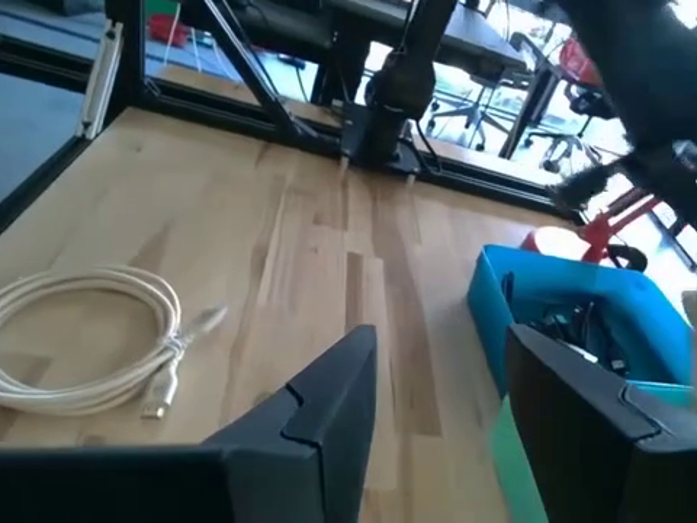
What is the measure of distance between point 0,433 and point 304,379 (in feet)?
1.126

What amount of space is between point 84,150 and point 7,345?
28.9cm

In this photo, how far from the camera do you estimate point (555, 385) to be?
0.075m

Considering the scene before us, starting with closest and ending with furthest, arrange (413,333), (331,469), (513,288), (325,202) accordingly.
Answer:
(331,469), (413,333), (513,288), (325,202)

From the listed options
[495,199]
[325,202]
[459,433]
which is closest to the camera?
[459,433]

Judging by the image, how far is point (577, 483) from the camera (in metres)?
0.068

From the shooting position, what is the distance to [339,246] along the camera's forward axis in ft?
1.871

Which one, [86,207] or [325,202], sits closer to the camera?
[86,207]

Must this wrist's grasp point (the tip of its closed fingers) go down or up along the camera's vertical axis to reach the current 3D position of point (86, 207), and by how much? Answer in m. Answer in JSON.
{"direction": "up", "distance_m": 0.074}

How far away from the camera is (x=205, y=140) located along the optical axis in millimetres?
676

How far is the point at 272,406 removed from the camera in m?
0.070

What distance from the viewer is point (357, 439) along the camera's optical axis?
3.29 inches

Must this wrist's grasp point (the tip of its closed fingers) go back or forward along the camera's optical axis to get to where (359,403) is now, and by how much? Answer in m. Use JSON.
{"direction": "back", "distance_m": 0.024}

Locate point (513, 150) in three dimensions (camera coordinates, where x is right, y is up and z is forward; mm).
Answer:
(1028, 691, 2821)

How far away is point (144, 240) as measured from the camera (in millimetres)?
497

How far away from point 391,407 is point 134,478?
1.300 feet

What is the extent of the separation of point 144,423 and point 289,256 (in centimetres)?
23.1

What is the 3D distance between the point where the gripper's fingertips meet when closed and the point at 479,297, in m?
0.426

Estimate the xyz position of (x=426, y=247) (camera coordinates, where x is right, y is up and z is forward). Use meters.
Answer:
(0.105, 0.018, 0.617)

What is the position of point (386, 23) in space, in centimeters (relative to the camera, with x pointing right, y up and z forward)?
(7.9, 47.8, 93.9)

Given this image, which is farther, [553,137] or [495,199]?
[553,137]

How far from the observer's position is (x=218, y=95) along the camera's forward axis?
75.4 centimetres

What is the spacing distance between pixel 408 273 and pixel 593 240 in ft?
0.917

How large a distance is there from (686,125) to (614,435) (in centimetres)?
30.0

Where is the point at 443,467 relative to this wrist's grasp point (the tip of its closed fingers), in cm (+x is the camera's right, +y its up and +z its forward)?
(5.5, -15.1, 27.3)

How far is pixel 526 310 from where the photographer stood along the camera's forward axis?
0.561 m

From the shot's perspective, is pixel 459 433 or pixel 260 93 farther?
pixel 260 93
